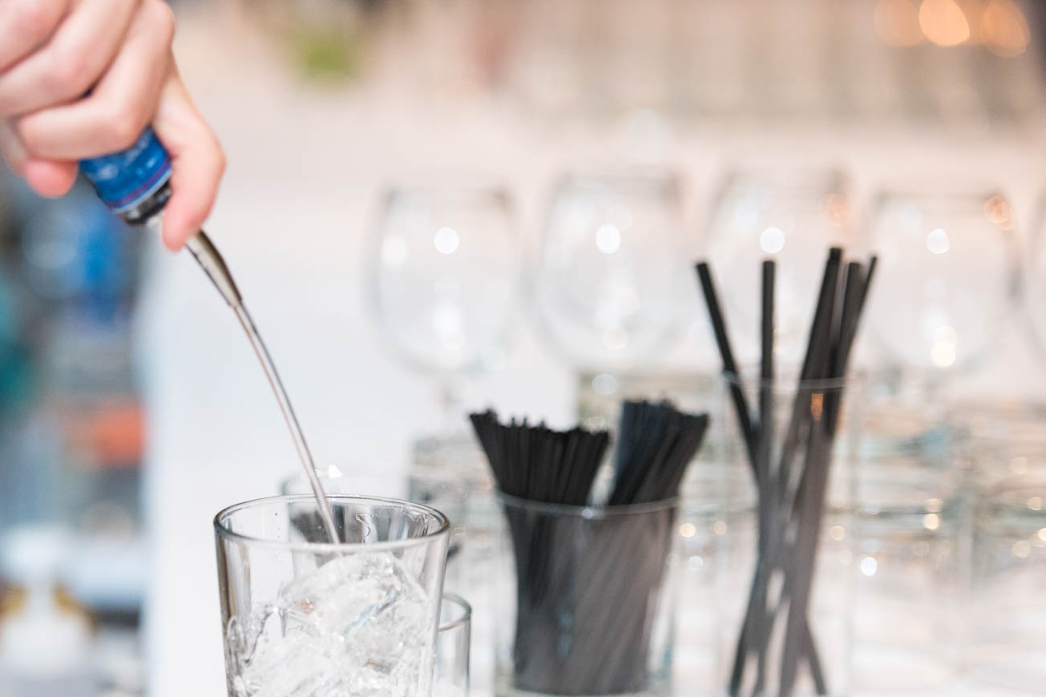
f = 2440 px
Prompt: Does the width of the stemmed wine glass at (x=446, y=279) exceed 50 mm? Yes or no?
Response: Yes.

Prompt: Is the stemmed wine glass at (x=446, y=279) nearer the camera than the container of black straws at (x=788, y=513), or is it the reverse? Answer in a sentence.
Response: Between the stemmed wine glass at (x=446, y=279) and the container of black straws at (x=788, y=513), the one closer to the camera is the container of black straws.

